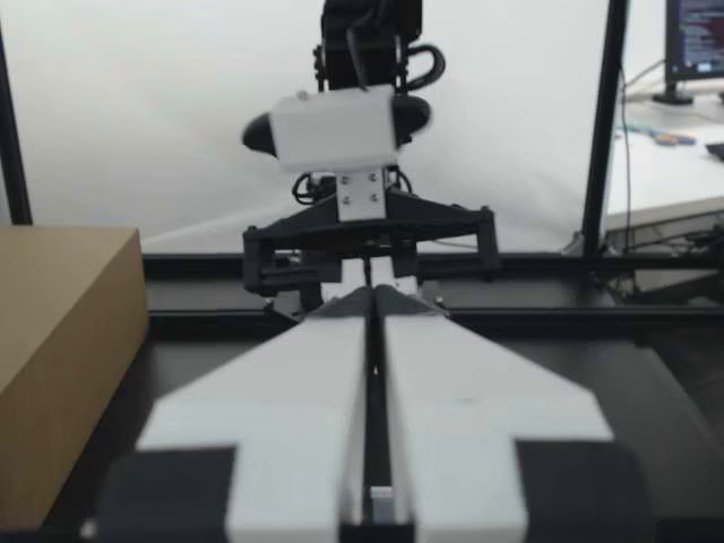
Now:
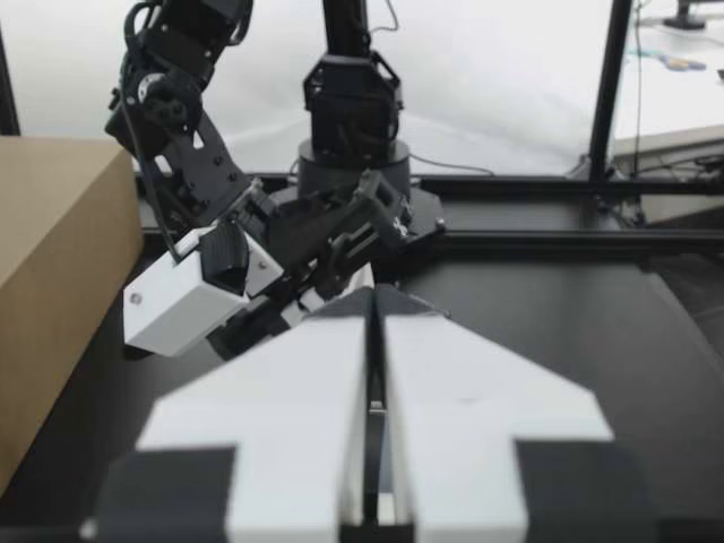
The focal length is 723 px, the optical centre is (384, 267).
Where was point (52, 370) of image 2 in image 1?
[60, 456]
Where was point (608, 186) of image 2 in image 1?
[601, 262]
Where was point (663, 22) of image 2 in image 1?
[652, 97]
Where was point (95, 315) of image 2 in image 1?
[102, 398]
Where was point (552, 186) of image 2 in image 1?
[548, 262]
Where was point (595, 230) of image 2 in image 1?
[591, 306]
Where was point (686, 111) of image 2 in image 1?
[676, 185]
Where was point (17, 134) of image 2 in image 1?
[29, 223]
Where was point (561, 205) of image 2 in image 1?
[557, 282]
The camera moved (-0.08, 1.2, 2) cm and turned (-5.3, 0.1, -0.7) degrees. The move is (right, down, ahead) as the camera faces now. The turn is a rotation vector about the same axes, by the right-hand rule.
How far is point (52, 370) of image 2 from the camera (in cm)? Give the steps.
Same point in image 1: (60, 456)
Lens distortion: small
Without the rotation = (60, 456) rotated by (5.3, -0.1, 0.7) degrees = (63, 382)
Shift in y = 382 - 370 = 12 px
Pixels from centre = 382 - 267 = 115 px
Depth = (focal length * move down - pixels from centre * move ahead) / shift = (723 * 1.2 - 115 * 2) / 12 = (867.6 - 230) / 12 = 637.6 / 12 = 53.1 cm
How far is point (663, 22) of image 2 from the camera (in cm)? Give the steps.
Same point in image 1: (652, 97)
Lens distortion: small
Without the rotation = (652, 97) rotated by (5.3, -0.1, 0.7) degrees = (660, 28)
Shift in y = 28 - 22 = 6 px, too small to triangulate
Estimated depth ~ 180.7 cm
